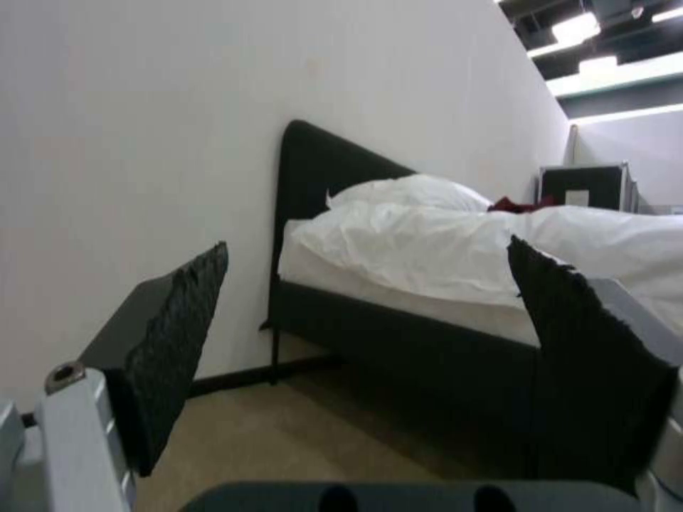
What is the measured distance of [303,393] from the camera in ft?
4.270

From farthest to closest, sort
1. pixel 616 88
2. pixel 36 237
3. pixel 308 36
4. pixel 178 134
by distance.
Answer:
pixel 616 88, pixel 308 36, pixel 178 134, pixel 36 237

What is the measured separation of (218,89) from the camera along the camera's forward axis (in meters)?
1.172

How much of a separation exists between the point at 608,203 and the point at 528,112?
939 millimetres

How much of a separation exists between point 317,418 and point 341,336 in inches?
8.91

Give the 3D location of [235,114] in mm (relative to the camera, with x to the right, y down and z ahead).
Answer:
(-377, -375, 1222)

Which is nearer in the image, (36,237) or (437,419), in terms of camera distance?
(36,237)

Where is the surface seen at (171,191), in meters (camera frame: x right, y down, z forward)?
(-0.537, -0.152, 1.088)

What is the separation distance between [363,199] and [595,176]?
292.8cm

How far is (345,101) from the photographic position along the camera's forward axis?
1583mm

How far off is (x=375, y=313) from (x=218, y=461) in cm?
50.4

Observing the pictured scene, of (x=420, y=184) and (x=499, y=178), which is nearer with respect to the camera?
(x=420, y=184)

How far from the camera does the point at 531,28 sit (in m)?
5.411

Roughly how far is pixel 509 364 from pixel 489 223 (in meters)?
0.247

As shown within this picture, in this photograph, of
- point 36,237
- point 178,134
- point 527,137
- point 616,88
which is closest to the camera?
point 36,237

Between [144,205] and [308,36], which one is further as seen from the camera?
[308,36]

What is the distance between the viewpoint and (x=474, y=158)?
8.346ft

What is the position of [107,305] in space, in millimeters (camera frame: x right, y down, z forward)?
(-665, 105, 976)

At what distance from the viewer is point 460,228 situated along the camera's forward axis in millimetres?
863

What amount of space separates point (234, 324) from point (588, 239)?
3.544ft

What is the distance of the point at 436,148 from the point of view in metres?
2.158

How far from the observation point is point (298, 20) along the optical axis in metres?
1.375

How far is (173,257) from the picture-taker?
1.108m
